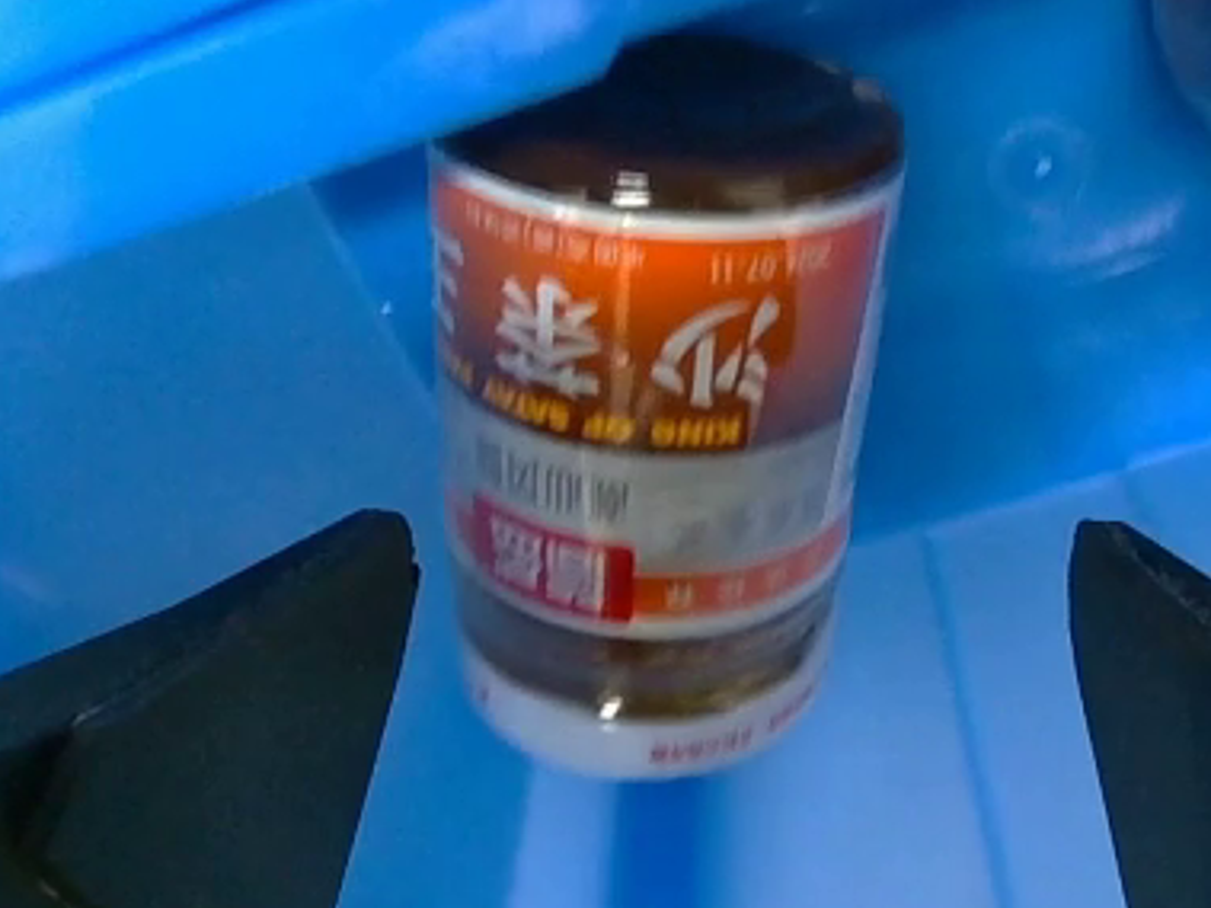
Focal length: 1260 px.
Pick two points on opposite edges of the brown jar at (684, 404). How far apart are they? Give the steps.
Actual size ≈ 5.4 cm
Endpoints: (442, 404), (864, 404)
Size in pixels = 864 - 442 = 422 px
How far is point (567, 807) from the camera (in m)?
0.200
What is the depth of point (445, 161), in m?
0.145
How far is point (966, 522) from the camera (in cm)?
23.2
